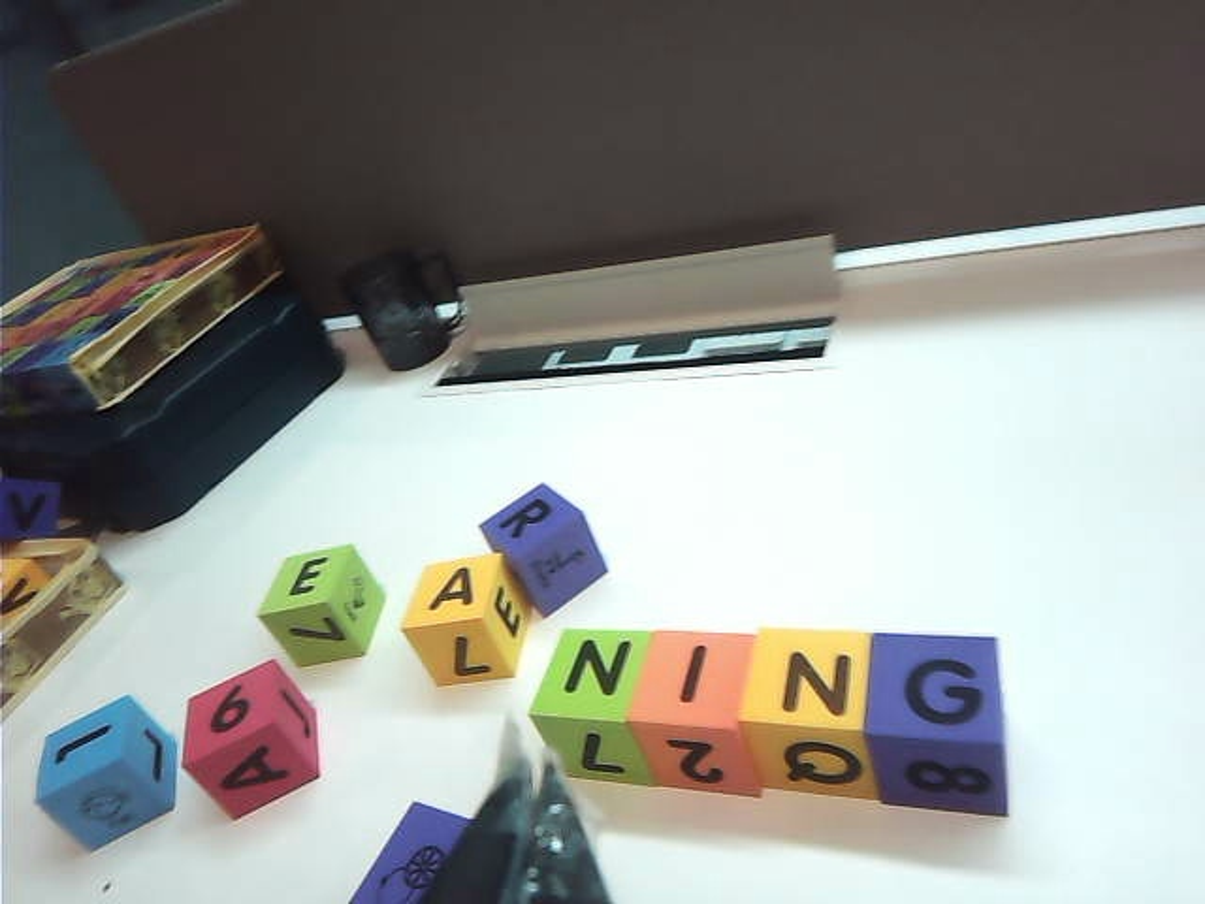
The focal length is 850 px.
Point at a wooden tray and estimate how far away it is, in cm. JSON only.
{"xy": [48, 603], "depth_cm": 65.2}
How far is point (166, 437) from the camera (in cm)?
75.3
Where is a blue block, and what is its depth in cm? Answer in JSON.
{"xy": [106, 769], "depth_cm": 47.6}
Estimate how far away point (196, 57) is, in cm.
81.7
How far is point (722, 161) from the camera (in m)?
0.714
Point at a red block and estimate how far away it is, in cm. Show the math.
Location: (251, 737)
Endpoints: (187, 771), (314, 708)
Size in pixels = sqrt((314 - 187)^2 + (771 - 708)^2) = 142 px
Real size ≈ 7.7 cm
Distance from the camera = focal length * real size / size in pixels = 850 * 7.7 / 142 = 46.1 cm
